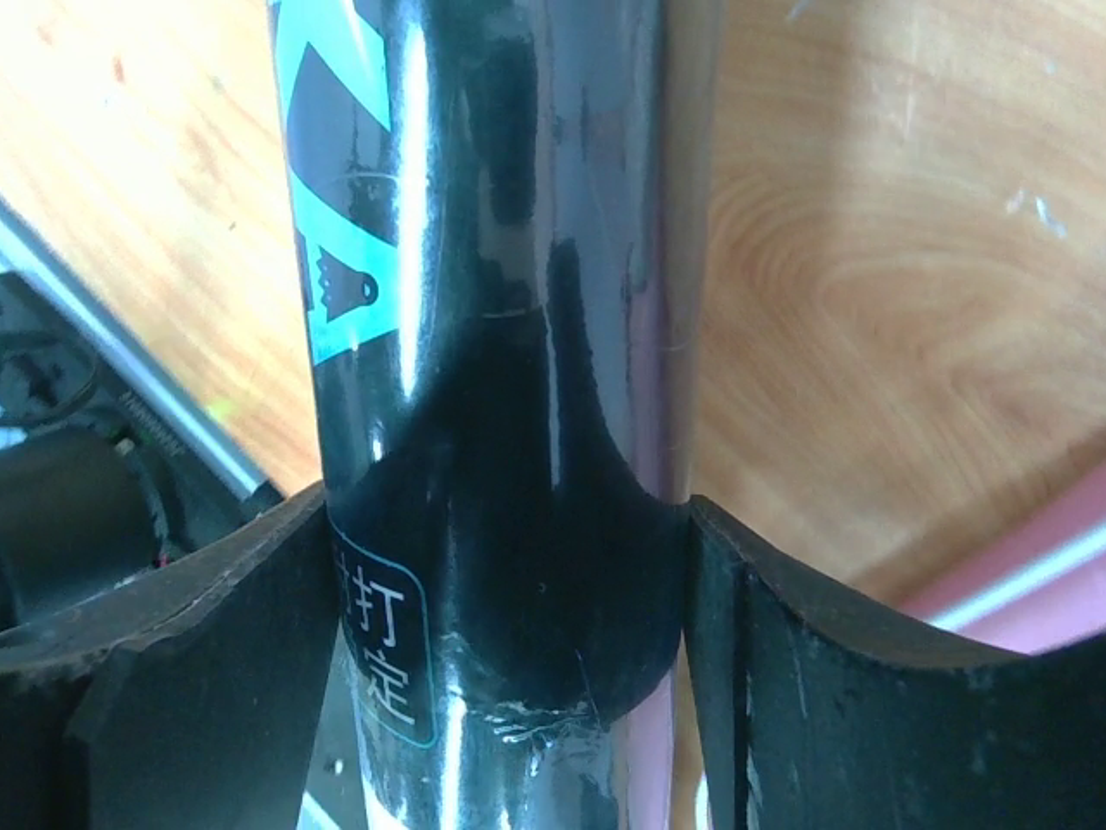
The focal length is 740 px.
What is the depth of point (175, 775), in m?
0.078
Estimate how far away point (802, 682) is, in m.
0.072
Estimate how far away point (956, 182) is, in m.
0.125
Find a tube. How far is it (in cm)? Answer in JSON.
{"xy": [496, 120], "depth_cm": 8.3}
